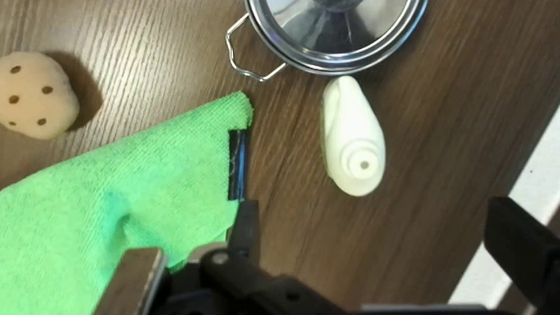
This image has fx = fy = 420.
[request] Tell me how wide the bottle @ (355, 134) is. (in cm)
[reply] My estimate is 3.4 centimetres.
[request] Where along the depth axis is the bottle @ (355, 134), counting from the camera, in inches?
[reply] It's about 8.7 inches away.
